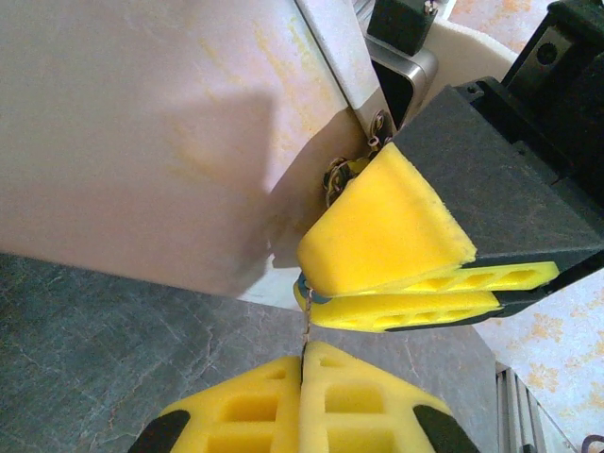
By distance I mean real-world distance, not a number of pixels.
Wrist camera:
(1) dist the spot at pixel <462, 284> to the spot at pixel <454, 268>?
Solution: 1.9 cm
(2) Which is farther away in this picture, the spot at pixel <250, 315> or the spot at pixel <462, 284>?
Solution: The spot at pixel <250, 315>.
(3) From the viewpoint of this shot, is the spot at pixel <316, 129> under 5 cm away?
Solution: No
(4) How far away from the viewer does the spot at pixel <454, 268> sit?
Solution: Approximately 8.2 cm.
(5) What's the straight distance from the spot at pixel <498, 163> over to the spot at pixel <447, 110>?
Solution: Just about 2.0 cm.
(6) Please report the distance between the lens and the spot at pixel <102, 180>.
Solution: The depth is 6.5 cm.
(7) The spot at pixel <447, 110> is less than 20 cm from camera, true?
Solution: Yes
